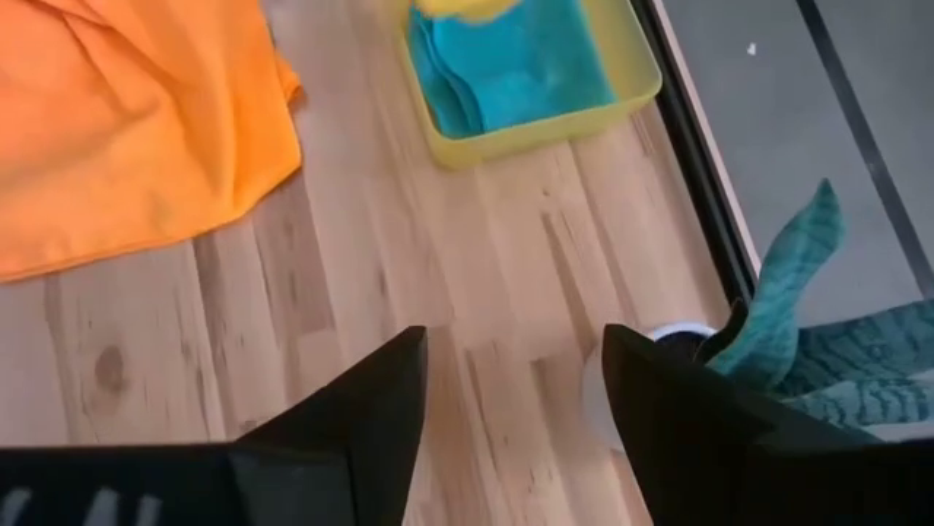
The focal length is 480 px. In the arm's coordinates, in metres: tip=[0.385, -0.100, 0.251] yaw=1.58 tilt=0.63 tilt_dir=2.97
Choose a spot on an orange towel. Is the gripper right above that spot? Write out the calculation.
Orange towel: pixel (151, 85)
Where the gripper would land: (444, 375)
Error right in the picture ≈ -0.225 m
Error up in the picture ≈ 0.206 m
Picture right, in the arm's axes = (cos(yaw), sin(yaw)) = (cos(1.58), sin(1.58)) = (-0.009, 1.000)
Picture up, in the arm's axes = (-sin(yaw), cos(yaw)) = (-1.000, -0.009)
Move = error right · picture right + error up · picture up = -0.225 · (-0.009, 1.000) + 0.206 · (-1.000, -0.009) = (-0.204, -0.227) m
Goal = tip + move = (0.385, -0.100) + (-0.204, -0.227) = (0.181, -0.327) m
Distance to move = √((-0.204)² + (-0.227)²) = 0.305 m
Lined up (within 0.02 m)? 0.305 ≥ 0.02, so no
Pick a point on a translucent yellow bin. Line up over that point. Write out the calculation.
Translucent yellow bin: pixel (628, 60)
Where the gripper would land: (444, 375)
Error right in the picture ≈ 0.141 m
Error up in the picture ≈ 0.251 m
Picture right, in the arm's axes = (cos(yaw), sin(yaw)) = (cos(1.58), sin(1.58)) = (-0.009, 1.000)
Picture up, in the arm's axes = (-sin(yaw), cos(yaw)) = (-1.000, -0.009)
Move = error right · picture right + error up · picture up = 0.141 · (-0.009, 1.000) + 0.251 · (-1.000, -0.009) = (-0.252, 0.139) m
Goal = tip + move = (0.385, -0.100) + (-0.252, 0.139) = (0.133, 0.039) m
Distance to move = √((-0.252)² + 0.139²) = 0.288 m
Lined up before the move (within 0.02 m)? 0.288 ≥ 0.02, so no
